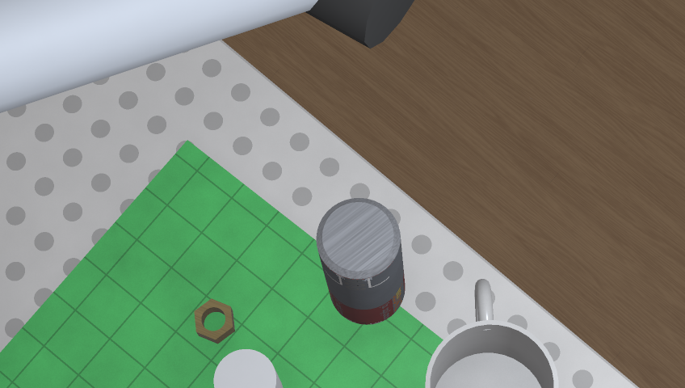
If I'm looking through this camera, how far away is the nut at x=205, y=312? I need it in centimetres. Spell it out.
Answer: one hundred seventeen centimetres
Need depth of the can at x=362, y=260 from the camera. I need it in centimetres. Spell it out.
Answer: one hundred four centimetres
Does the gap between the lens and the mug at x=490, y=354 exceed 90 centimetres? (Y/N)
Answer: Y
